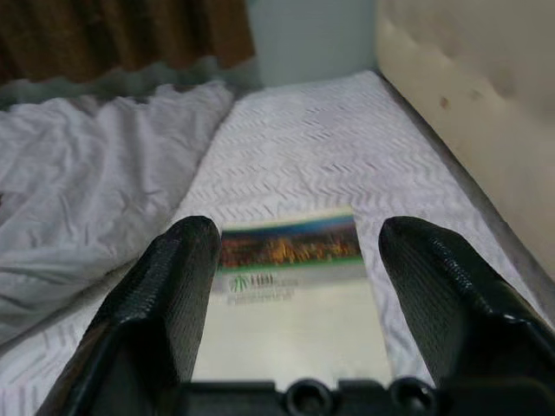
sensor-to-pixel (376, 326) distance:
37.3 centimetres
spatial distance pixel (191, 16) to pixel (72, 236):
65.1 centimetres
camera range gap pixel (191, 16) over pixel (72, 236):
36.0 centimetres
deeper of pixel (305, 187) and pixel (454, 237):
Pixel (305, 187)
